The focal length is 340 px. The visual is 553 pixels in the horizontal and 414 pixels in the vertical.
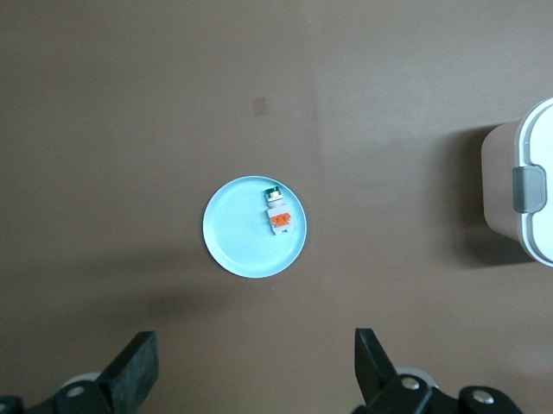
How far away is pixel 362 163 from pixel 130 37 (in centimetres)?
46.1

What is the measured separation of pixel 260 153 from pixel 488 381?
621 millimetres

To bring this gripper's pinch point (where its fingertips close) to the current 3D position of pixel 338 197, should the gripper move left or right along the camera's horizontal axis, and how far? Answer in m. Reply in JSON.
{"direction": "right", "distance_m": 0.116}

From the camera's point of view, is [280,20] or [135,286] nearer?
[280,20]

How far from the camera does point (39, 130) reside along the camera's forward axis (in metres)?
0.59

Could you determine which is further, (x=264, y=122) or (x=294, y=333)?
(x=294, y=333)

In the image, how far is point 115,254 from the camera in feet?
2.03

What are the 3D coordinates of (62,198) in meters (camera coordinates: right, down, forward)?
(-0.396, -0.022, 0.606)

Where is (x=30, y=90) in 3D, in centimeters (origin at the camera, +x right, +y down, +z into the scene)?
(-43.8, -21.3, 58.5)

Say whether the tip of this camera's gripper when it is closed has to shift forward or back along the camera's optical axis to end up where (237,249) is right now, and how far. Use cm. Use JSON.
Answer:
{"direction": "forward", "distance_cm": 44.8}

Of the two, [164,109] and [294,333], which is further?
[294,333]

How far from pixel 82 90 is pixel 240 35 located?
0.965 ft

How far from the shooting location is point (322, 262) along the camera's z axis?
2.030ft

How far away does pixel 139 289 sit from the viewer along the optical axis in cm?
62.5

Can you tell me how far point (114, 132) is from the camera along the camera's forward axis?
0.59 m

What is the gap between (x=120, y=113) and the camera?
1.932ft

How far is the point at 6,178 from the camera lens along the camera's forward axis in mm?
602

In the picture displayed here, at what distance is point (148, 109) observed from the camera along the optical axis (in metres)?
0.59

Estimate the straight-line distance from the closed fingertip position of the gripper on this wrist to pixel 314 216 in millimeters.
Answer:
454

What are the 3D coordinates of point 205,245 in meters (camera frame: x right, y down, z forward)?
(-0.136, 0.064, 0.615)

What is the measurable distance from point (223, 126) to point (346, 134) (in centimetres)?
21.7

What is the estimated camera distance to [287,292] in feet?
2.05

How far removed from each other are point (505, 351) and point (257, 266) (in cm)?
50.5

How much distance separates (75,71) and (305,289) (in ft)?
1.86

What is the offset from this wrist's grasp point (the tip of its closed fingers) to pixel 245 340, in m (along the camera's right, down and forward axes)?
(-0.054, 0.185, 0.472)
